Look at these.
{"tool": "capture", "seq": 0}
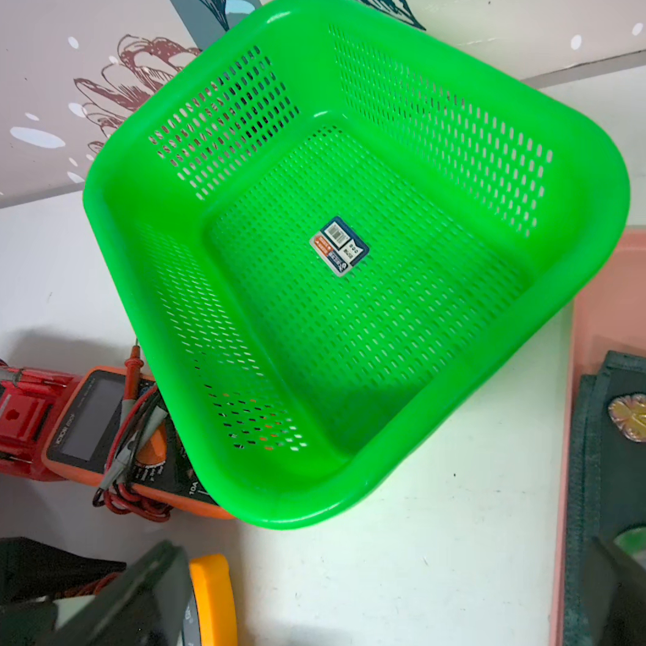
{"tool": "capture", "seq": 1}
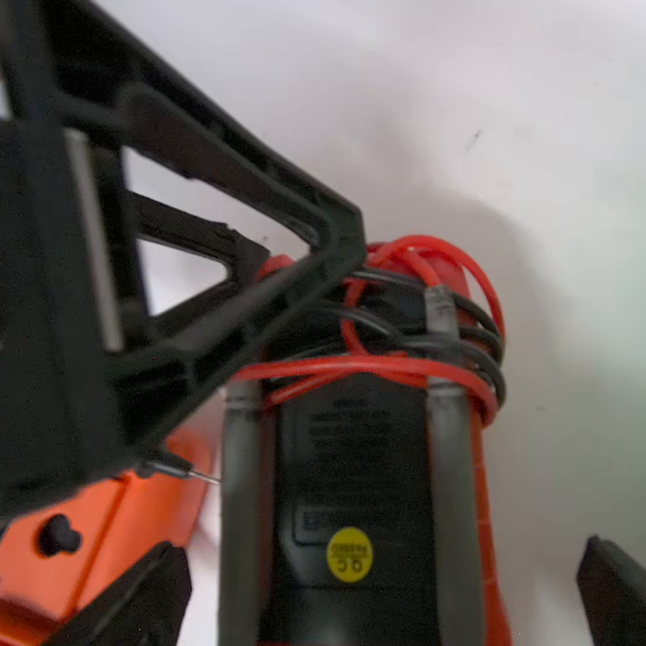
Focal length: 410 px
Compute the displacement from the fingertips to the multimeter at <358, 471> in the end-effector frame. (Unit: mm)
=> Move 6 mm to the left, 11 mm up and 15 mm forward.
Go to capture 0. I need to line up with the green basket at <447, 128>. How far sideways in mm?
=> Close to 46 mm to the right.
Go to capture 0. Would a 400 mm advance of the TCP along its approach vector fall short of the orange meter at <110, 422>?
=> nope
